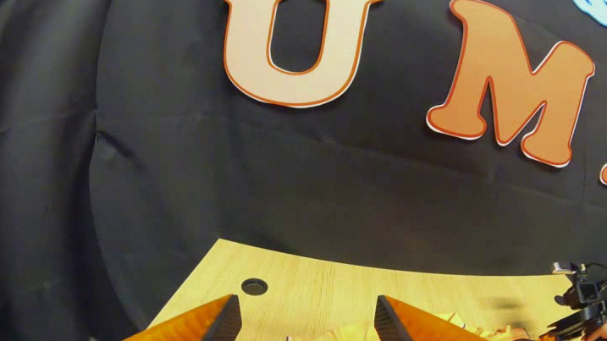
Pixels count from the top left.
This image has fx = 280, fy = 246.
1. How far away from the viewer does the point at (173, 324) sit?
0.100 m
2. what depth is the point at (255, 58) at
0.484 m
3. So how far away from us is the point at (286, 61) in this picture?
0.475 m
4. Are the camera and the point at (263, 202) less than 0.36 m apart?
No
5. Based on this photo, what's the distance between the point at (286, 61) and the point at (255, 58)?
0.064 m
